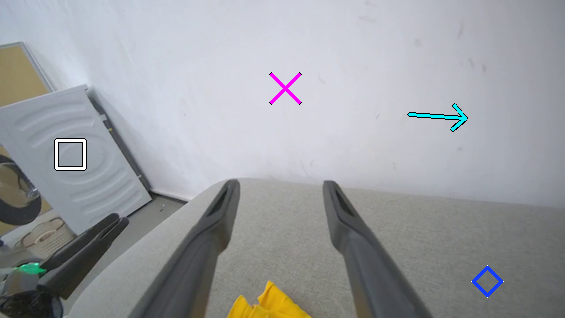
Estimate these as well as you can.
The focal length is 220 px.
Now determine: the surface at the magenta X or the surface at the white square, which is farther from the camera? surface at the white square
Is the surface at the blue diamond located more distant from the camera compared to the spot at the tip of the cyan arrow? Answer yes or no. No.
